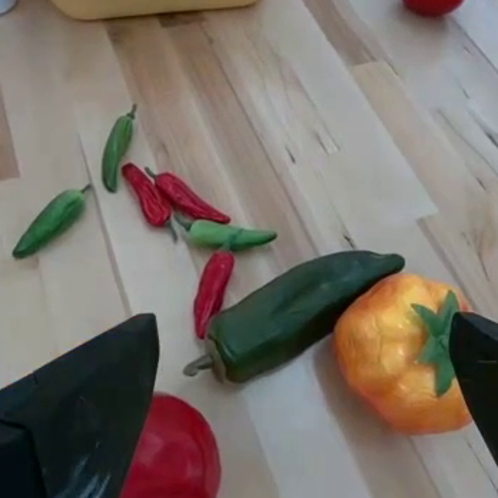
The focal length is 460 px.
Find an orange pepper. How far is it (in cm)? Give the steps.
Position in the image: (391, 354)
Endpoints: (400, 274), (402, 431)
Span in the image = sqrt((402 - 400)**2 + (431 - 274)**2) = 157 px
Actual span ~ 7.8 cm
Depth = focal length * actual span / span in the image = 460 * 7.8 / 157 = 22.9 cm
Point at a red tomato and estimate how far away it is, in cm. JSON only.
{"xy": [175, 470], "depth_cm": 19.1}
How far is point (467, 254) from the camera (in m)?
0.32
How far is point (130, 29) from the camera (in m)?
0.38
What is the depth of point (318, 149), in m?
0.34
